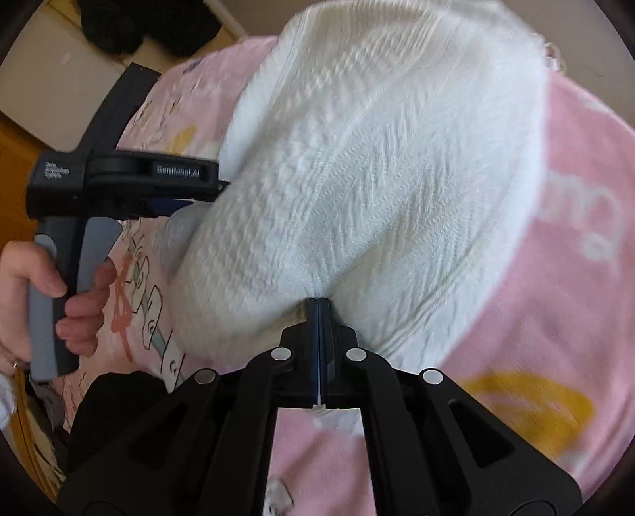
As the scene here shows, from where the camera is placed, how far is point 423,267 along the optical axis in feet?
0.337

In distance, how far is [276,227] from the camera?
11.9 centimetres

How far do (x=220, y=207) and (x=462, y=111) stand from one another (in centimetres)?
14.6

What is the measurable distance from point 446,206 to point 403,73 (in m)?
0.079

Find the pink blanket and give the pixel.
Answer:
(576, 302)

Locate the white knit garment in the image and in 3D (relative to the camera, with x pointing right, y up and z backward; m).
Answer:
(357, 171), at (0.018, 0.037, -0.110)

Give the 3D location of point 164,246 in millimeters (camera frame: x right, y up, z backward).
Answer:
(-145, 4, -200)

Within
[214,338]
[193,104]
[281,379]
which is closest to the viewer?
[281,379]

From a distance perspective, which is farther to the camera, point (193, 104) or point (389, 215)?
point (193, 104)

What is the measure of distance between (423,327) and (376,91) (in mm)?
121

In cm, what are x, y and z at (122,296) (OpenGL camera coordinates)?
(-33.0, -7.7, -31.2)

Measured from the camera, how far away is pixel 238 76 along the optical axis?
0.362 m

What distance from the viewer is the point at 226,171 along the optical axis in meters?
0.204

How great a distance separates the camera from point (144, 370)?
0.237 m

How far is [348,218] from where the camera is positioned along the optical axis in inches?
4.41

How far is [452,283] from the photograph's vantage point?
0.334ft

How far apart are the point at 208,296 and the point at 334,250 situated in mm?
81

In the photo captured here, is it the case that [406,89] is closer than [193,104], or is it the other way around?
[406,89]

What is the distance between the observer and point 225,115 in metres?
0.330
